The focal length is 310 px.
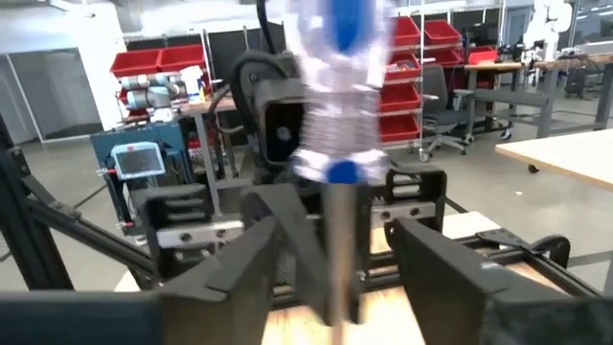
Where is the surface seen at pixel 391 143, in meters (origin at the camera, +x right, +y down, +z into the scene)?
(0.944, -0.349, 3.513)

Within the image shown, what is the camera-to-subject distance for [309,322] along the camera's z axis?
1.475ft

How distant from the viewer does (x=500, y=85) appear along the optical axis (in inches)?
139.16

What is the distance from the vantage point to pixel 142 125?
6.938ft

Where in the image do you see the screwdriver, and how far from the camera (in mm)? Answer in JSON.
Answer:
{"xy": [335, 115], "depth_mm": 82}

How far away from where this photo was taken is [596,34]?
3848 mm

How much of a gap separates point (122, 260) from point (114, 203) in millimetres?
2183

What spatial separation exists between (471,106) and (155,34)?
3.802 m

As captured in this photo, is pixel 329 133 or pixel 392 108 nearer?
pixel 329 133

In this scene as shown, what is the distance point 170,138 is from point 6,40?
12.630 feet

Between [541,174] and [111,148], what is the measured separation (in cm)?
352.1

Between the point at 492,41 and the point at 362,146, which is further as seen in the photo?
the point at 492,41

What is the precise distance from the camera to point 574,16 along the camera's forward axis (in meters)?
2.624

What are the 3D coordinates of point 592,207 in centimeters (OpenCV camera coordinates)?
(202.5, 23.8, 218.5)

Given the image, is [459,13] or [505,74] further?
[459,13]

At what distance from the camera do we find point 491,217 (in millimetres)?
2189

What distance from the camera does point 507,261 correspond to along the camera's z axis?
0.517m

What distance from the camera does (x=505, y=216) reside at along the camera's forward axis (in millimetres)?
2184
